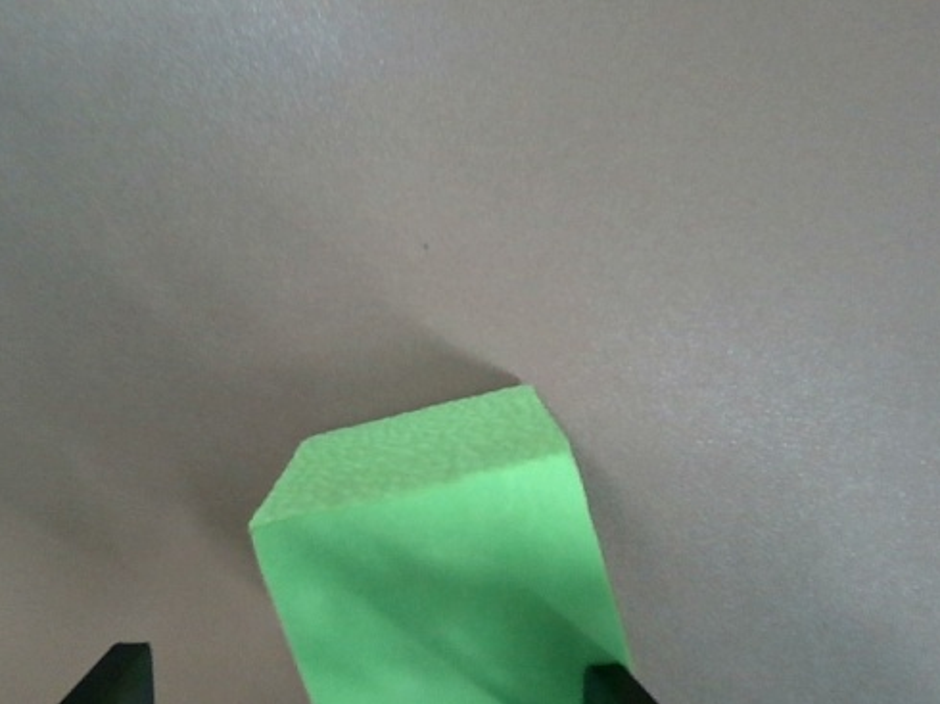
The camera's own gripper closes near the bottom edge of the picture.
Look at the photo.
The end effector points straight at the green block seen at (424,539) after shifting 0.011 m right and 0.041 m up.
